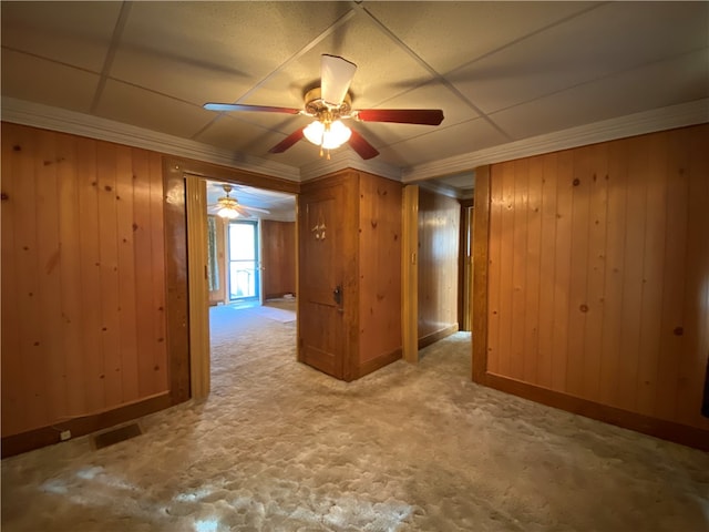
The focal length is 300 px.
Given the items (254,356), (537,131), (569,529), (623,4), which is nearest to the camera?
(623,4)

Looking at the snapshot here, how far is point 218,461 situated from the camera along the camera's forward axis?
1.85m

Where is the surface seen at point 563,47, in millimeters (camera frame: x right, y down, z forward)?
(958, -1003, 1369)

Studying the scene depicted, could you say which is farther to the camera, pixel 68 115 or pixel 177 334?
pixel 177 334

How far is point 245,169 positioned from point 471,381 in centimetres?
307

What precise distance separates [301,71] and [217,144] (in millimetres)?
1399

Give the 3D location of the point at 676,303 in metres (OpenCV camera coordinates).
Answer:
(2.17, 0.25, 2.01)

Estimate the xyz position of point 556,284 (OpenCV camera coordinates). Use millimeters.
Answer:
(1686, 152, 2490)

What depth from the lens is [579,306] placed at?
238 centimetres

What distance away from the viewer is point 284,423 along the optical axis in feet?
7.43

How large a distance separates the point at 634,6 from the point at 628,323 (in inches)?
78.1

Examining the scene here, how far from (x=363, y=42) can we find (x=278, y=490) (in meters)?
2.29

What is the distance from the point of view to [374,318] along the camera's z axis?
10.6 feet

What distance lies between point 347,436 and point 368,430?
17 centimetres

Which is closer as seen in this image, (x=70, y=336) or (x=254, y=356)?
(x=70, y=336)

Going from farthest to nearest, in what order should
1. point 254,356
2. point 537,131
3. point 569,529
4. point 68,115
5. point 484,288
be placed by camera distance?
1. point 254,356
2. point 484,288
3. point 537,131
4. point 68,115
5. point 569,529

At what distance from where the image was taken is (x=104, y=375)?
2209mm

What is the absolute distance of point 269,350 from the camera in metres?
3.96

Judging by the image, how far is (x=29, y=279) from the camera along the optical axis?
1.92 meters

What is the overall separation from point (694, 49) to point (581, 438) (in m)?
2.32

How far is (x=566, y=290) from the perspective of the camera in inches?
96.2

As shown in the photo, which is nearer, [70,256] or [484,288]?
[70,256]

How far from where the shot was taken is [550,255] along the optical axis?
2.51 metres
